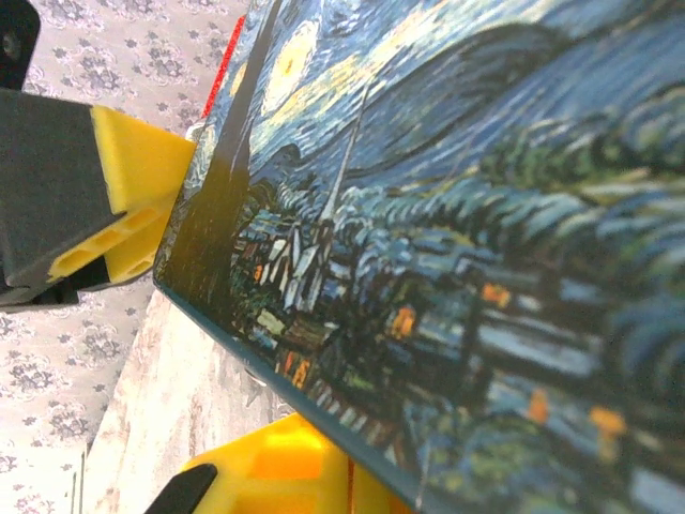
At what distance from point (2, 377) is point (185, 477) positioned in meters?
0.632

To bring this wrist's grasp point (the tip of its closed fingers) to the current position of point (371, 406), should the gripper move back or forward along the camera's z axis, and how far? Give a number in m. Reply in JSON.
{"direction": "back", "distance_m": 0.046}

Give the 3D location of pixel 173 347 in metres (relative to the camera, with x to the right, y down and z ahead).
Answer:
(-0.160, 0.085, 0.390)

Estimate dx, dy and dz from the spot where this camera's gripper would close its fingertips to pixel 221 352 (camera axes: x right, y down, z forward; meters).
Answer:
(-0.086, 0.031, 0.193)

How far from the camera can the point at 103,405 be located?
23.06 inches

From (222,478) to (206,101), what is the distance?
63.1 centimetres

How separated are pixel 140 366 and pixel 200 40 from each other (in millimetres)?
454

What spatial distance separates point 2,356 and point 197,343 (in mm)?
368

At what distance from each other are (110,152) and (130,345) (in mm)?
544

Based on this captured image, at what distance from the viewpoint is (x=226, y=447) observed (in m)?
0.069

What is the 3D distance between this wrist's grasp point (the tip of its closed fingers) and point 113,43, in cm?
62.9

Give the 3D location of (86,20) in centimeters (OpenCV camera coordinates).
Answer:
(-32.9, -30.0, 52.7)

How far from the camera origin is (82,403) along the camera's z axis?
573 millimetres

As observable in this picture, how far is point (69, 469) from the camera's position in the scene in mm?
574

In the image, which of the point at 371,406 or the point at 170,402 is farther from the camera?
the point at 170,402

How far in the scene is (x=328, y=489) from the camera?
0.058m

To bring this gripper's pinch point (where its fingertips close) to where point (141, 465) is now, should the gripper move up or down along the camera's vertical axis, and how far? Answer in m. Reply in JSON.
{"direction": "down", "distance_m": 0.139}

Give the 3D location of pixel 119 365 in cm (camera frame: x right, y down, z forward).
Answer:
(-32.0, 15.5, 58.9)

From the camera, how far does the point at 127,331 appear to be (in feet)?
1.933

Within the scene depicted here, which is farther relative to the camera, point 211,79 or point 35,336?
point 211,79

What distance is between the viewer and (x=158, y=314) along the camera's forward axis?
49.1 cm

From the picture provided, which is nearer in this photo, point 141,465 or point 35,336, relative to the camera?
point 141,465

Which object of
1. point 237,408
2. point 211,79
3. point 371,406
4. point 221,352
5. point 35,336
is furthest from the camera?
point 211,79

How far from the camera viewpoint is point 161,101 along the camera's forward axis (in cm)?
57.8

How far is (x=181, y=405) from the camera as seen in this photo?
12.53 inches

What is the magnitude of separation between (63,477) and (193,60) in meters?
0.610

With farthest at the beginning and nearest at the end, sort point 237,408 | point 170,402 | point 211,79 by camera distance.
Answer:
point 211,79 > point 170,402 > point 237,408
